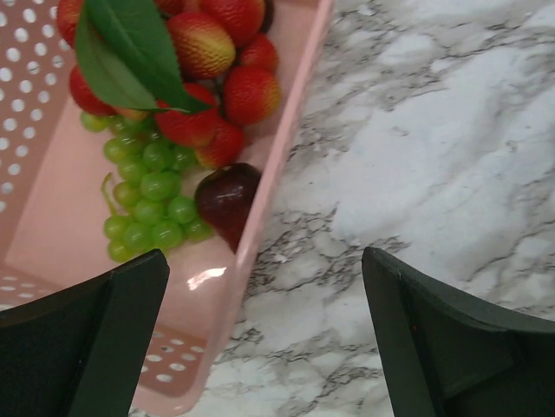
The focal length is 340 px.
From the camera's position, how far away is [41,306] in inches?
3.30

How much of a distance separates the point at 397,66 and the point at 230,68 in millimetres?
130

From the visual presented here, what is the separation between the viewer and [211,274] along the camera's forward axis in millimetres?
251

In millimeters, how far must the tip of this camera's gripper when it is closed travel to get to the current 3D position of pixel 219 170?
94

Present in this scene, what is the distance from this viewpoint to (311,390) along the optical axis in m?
0.233

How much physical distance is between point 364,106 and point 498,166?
0.105 m

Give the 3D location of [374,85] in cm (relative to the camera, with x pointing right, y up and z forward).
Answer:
(7.1, 9.7, 25.8)

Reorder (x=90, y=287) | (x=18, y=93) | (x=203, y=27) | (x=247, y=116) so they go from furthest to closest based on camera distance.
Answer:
1. (x=18, y=93)
2. (x=247, y=116)
3. (x=203, y=27)
4. (x=90, y=287)

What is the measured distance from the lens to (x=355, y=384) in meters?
0.231

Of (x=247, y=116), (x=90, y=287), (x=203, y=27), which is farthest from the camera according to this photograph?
(x=247, y=116)

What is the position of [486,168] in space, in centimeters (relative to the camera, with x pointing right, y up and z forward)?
(14.7, 3.2, 24.2)

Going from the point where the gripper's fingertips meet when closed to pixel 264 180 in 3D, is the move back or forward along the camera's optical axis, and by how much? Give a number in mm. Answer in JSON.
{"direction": "forward", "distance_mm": 21}

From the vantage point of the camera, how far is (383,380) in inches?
9.04

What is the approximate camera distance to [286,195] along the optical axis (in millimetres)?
253

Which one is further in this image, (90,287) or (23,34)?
(23,34)

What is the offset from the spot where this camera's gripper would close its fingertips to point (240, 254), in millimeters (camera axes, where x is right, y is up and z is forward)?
(-12, -2, 18)

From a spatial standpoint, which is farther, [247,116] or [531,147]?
[531,147]

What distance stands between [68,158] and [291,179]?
0.598 ft

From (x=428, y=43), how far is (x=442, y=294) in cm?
23.8

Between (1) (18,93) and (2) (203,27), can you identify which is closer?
(2) (203,27)

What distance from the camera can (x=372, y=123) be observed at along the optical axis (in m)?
0.254

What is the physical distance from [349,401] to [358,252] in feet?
0.333

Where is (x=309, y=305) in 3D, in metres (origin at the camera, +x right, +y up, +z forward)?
(0.020, -0.065, 0.241)

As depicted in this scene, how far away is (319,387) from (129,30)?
0.792ft

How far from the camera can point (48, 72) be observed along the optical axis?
25.6 cm

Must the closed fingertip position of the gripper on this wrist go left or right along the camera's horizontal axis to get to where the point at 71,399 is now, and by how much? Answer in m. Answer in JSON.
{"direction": "left", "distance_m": 0.042}

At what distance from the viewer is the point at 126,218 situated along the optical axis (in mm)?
226
